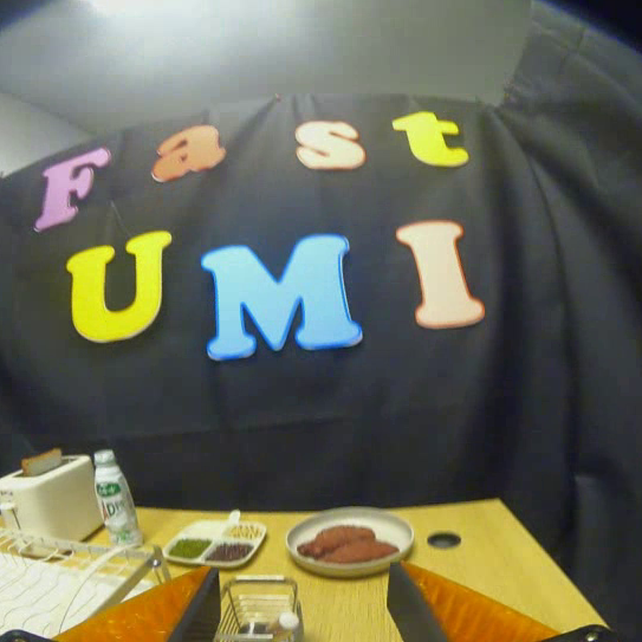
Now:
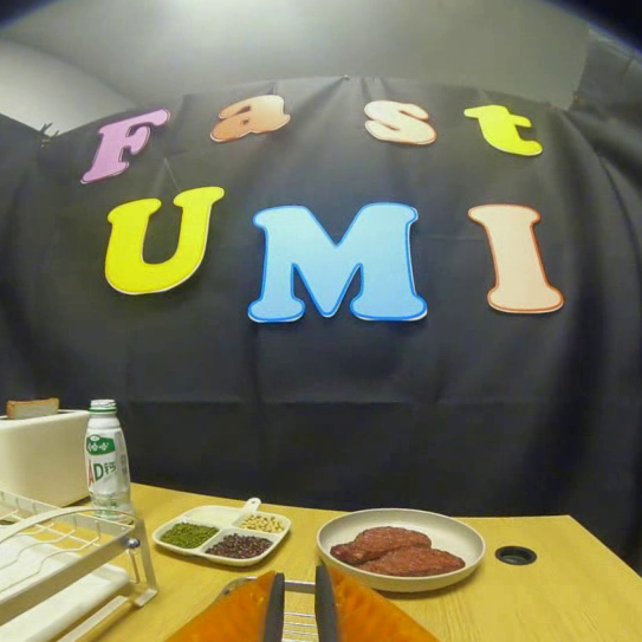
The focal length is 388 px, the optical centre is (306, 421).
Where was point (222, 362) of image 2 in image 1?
[191, 396]
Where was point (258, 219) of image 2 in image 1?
[205, 261]
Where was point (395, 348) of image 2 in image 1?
[338, 370]
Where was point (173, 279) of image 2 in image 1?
[136, 325]
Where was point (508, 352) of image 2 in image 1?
[438, 363]
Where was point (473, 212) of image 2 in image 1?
[400, 233]
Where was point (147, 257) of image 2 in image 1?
[109, 305]
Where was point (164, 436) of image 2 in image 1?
[149, 466]
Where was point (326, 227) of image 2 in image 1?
[267, 265]
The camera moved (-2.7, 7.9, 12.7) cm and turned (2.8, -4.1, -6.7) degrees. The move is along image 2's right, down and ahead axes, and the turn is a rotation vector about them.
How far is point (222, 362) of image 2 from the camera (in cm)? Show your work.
Match in image 1: (191, 396)
Lens distortion: too large to triangulate
Estimated depth ~ 70.6 cm
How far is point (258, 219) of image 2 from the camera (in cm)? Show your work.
Match in image 1: (205, 261)
Lens distortion: too large to triangulate
Estimated depth ~ 67.6 cm
